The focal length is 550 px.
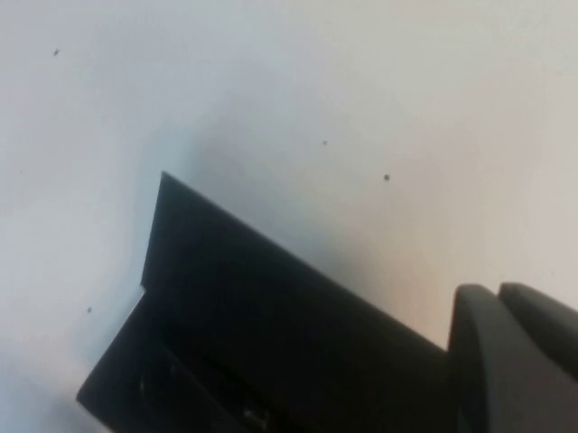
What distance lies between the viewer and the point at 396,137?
1.078ft

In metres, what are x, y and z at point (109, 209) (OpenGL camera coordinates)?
(-0.120, 0.013, -0.372)

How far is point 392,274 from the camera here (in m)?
0.306

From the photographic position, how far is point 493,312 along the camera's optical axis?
100 millimetres

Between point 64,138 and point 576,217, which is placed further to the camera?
point 64,138

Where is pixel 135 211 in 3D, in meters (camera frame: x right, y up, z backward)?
(-0.101, 0.011, -0.365)

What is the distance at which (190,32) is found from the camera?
15.55 inches

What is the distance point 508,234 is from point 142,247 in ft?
0.723

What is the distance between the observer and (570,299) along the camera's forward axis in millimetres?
276

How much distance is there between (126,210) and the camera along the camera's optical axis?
36.7 centimetres

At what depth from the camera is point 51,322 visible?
36.4 centimetres

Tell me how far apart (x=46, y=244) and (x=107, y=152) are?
0.075 metres

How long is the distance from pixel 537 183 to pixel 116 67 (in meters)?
0.298

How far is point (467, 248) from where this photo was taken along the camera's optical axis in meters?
0.299

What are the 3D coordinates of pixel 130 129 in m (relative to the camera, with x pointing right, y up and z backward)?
(-0.110, 0.069, -0.386)

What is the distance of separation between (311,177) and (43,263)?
7.61 inches

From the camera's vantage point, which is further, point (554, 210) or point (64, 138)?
point (64, 138)

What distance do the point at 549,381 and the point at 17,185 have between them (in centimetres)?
40.4

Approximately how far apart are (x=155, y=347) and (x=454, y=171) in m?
0.201

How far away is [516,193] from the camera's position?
0.299 meters
